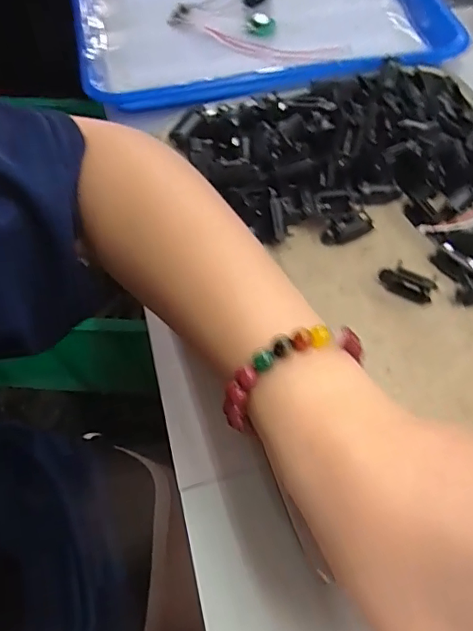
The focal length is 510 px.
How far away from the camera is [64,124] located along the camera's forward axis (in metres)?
0.251

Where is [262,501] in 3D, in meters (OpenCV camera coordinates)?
(0.014, 0.094, 0.263)

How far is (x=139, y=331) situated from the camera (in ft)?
1.990

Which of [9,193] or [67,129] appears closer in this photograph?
[9,193]

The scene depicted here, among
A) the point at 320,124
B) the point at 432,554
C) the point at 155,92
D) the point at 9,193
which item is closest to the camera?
the point at 432,554

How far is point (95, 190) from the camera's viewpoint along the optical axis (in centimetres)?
24.8

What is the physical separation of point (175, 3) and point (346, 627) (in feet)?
1.653

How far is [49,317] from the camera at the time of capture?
252 mm

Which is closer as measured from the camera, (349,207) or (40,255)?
(40,255)

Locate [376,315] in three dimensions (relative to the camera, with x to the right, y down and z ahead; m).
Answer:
(0.087, -0.001, 0.310)

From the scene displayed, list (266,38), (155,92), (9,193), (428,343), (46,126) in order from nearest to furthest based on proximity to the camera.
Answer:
1. (9,193)
2. (46,126)
3. (428,343)
4. (155,92)
5. (266,38)

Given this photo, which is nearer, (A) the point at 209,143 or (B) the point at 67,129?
(B) the point at 67,129

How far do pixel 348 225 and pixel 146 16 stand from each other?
0.298 metres

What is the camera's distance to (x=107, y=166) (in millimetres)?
251

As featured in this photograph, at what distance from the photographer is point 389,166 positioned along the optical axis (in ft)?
1.148

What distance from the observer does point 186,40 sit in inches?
17.54

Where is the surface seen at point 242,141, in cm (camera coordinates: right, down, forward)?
(0.5, -12.4, 35.6)

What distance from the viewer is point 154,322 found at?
26.0cm

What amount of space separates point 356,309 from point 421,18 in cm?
32.6

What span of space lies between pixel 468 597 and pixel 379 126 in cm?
31.6

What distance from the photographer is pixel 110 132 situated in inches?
10.45

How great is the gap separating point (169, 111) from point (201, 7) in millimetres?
135

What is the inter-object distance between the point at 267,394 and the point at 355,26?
43.4 cm
